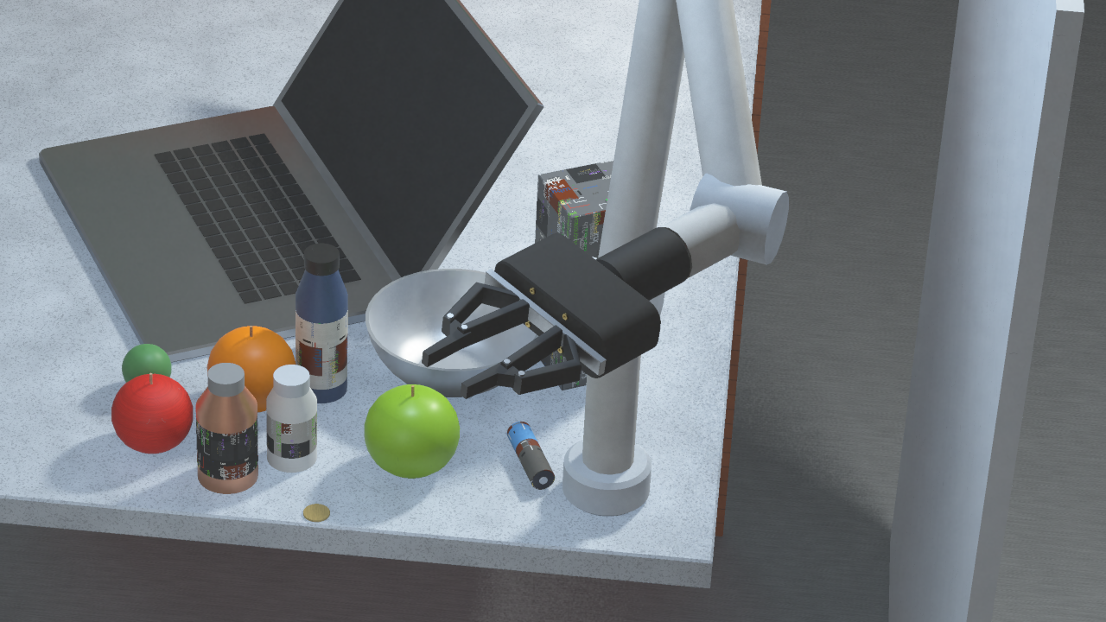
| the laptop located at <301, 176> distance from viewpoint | 3.15 meters |
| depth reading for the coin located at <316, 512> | 2.75 meters |
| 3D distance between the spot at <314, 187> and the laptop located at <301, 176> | 0.02 meters |
